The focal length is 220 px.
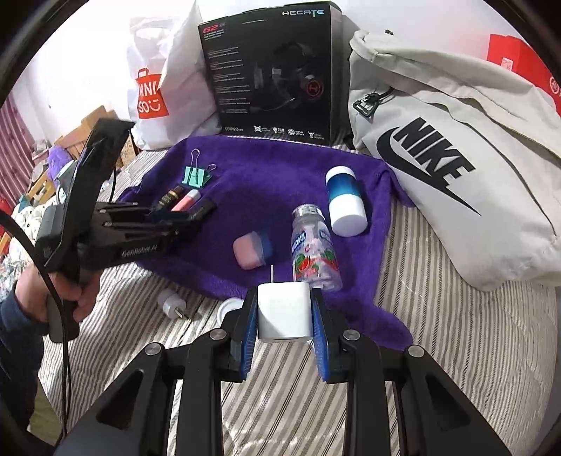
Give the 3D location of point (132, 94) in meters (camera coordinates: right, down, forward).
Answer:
(-0.310, -0.294, 0.281)

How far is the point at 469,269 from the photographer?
0.521 feet

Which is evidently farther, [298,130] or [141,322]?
[298,130]

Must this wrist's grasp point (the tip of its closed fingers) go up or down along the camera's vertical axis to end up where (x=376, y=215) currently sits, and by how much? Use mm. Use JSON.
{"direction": "up", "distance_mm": 59}

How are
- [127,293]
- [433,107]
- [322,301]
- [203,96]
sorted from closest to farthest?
[322,301], [433,107], [127,293], [203,96]

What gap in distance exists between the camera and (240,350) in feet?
0.216

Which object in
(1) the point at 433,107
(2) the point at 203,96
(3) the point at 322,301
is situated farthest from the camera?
(2) the point at 203,96

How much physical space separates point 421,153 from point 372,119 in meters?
0.088

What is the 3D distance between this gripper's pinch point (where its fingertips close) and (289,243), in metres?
0.095

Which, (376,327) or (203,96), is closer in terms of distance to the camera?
(376,327)

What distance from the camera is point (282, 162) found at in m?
0.284

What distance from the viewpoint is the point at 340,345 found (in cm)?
7.1

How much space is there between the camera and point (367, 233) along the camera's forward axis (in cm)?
21.4

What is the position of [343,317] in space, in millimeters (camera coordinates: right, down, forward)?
(26, 35, 88)

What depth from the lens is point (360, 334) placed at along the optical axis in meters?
0.074

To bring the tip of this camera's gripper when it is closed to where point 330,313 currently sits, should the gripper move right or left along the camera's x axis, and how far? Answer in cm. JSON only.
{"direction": "right", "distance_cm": 1.9}

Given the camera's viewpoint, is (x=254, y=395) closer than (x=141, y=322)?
Yes

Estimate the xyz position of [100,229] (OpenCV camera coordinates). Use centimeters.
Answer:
(-13.7, -0.7, 11.7)

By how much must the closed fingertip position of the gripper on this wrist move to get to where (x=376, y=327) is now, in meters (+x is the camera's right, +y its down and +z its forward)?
(0.062, 0.024, 0.001)

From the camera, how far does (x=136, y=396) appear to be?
4.2 cm

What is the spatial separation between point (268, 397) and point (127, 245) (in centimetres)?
15.9

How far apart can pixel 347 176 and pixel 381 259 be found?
0.102 meters

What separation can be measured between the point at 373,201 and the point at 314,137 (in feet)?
0.550

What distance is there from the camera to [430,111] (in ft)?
0.512

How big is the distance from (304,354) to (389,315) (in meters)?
0.075

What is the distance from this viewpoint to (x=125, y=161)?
0.671 metres

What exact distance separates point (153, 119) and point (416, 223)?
454 mm
